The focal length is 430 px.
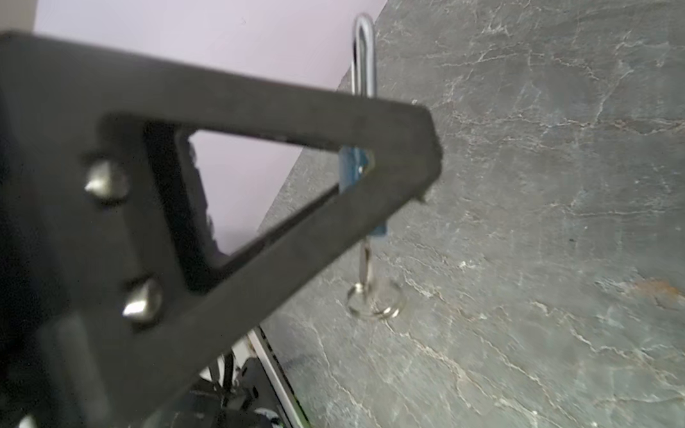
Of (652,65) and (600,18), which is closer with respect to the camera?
(652,65)

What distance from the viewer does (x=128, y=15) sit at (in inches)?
20.15

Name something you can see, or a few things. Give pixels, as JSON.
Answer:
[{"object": "ring", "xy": [373, 305]}, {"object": "key", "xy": [364, 259]}]

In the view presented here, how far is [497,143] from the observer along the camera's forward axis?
361 millimetres

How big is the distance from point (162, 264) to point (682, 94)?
32.0 centimetres

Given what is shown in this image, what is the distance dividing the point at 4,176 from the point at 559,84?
1.183ft

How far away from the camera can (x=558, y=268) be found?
0.284 m

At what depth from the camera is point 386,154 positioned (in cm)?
8.8

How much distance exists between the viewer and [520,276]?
0.991ft

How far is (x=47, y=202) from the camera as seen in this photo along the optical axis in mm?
72

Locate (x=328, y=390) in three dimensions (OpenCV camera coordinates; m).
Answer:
(-0.012, 0.153, 0.400)

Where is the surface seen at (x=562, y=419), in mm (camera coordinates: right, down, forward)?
(130, 114, 251)

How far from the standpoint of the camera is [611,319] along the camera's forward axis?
0.251 m

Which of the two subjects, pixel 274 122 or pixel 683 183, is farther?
pixel 683 183

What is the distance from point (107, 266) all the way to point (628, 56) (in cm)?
35.4

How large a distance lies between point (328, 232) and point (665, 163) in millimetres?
267

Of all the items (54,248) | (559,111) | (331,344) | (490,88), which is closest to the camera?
(54,248)

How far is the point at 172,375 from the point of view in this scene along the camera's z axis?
8.0cm
